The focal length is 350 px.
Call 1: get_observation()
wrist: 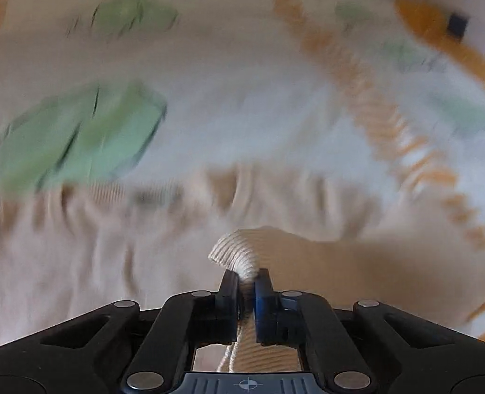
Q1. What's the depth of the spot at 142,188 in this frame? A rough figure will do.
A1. ~0.30 metres

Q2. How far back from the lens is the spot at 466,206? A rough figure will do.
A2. ~0.33 metres

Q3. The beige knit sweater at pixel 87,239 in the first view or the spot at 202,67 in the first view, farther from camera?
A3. the spot at 202,67 in the first view

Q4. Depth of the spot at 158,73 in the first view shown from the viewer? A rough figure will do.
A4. ~0.50 metres

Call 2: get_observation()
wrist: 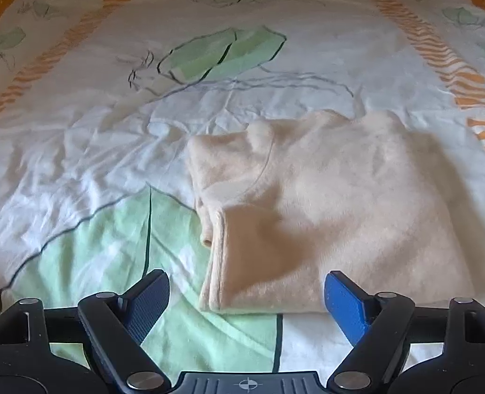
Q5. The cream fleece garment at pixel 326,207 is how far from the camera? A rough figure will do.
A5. ~0.25 metres

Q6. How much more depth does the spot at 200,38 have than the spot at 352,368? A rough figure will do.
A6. ~0.61 metres

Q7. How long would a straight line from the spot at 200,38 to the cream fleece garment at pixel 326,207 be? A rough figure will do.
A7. ~0.56 metres

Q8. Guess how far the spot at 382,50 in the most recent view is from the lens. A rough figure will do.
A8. ~0.56 metres

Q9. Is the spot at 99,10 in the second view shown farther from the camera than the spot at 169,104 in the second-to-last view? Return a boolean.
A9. true

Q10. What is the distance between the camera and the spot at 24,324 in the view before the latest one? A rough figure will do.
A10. ~0.19 metres

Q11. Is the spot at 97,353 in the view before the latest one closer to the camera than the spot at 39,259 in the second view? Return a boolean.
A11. true

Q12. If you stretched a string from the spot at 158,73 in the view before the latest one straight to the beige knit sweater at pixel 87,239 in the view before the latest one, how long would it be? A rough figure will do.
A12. ~0.32 metres

